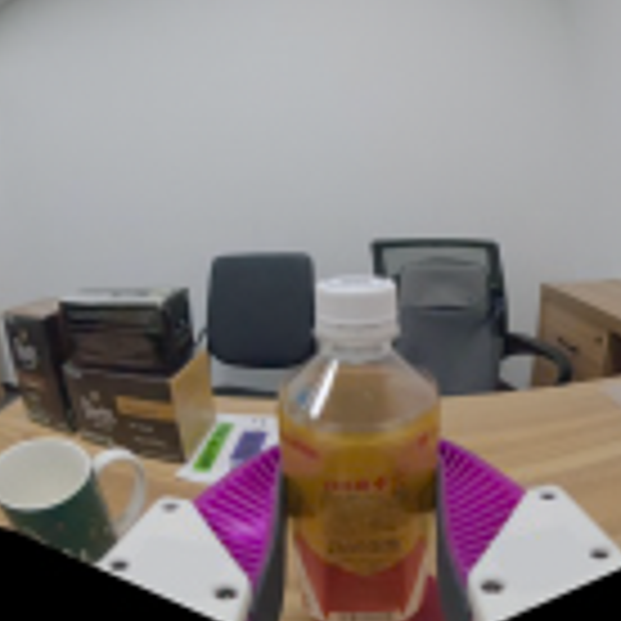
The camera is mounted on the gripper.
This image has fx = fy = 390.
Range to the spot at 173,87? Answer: 4.6 feet
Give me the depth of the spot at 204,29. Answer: 4.4 feet
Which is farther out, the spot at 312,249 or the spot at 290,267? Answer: the spot at 312,249
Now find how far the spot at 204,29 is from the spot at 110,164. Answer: 2.3 feet
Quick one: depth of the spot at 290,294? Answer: 4.2 feet
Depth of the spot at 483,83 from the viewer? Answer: 4.3 feet
